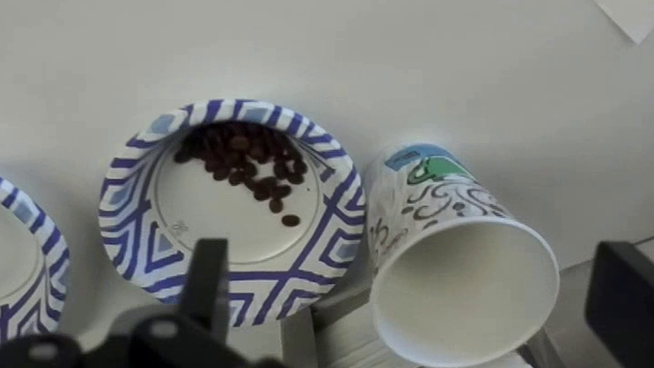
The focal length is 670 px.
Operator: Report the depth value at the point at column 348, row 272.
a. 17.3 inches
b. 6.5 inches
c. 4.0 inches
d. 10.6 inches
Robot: a
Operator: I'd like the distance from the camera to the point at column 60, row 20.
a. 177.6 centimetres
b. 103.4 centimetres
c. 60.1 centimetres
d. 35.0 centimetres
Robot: d
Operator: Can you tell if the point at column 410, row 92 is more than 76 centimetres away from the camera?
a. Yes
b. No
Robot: b
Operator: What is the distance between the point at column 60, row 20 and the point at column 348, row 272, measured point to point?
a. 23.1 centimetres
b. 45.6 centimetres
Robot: a
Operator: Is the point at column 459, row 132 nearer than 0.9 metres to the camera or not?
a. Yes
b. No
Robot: a
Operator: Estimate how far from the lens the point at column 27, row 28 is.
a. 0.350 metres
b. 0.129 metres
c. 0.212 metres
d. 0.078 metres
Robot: a
